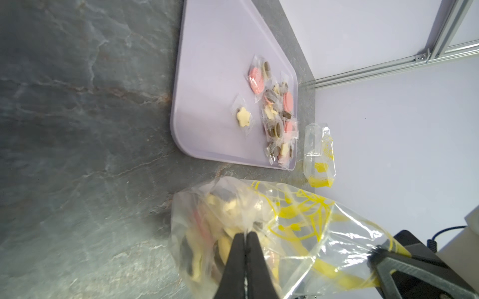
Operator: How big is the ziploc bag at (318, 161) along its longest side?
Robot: I'd guess 189 millimetres.
